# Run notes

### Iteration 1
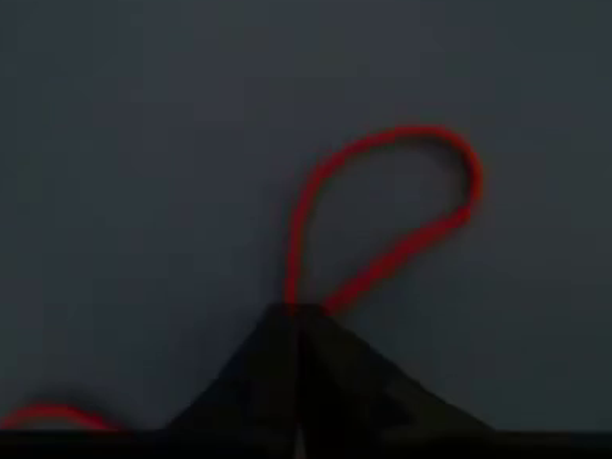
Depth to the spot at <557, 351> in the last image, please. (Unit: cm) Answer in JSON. {"estimate_cm": 10.4}
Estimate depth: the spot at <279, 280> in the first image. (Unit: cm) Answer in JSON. {"estimate_cm": 10.4}

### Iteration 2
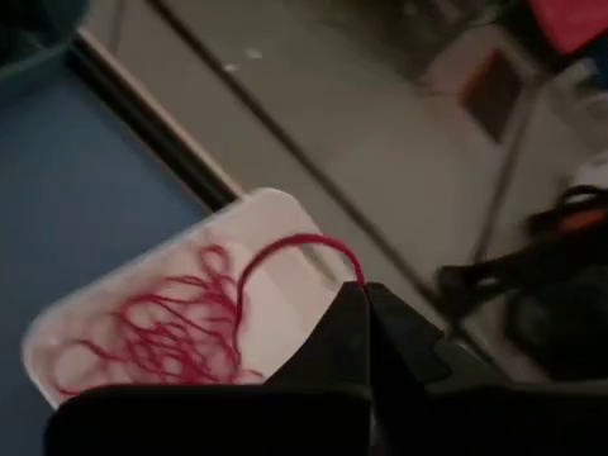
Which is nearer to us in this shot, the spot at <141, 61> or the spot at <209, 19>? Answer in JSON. {"estimate": "spot at <141, 61>"}

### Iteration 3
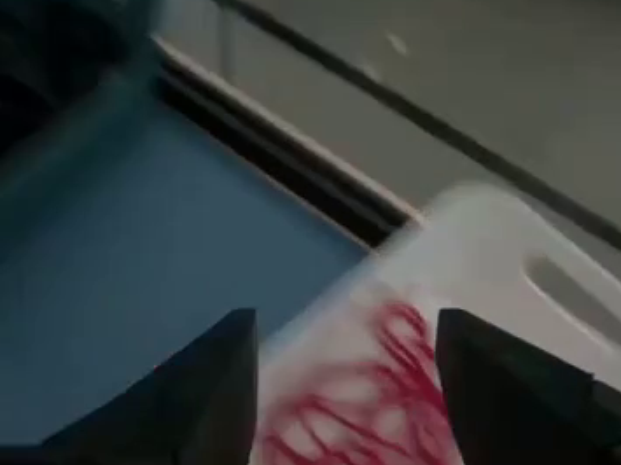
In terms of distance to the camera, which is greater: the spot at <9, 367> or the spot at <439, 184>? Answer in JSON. {"estimate": "spot at <439, 184>"}
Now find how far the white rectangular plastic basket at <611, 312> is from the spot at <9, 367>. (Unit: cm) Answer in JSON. {"estimate_cm": 25.8}
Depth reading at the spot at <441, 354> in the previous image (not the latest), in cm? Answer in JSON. {"estimate_cm": 6.6}
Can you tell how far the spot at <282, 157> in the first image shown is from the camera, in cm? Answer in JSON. {"estimate_cm": 10.4}
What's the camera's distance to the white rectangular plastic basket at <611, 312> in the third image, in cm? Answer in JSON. {"estimate_cm": 23.4}
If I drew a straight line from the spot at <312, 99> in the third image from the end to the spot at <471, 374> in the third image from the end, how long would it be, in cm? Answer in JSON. {"estimate_cm": 6.3}
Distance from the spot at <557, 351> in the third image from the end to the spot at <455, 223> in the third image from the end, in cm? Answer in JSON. {"estimate_cm": 3.2}
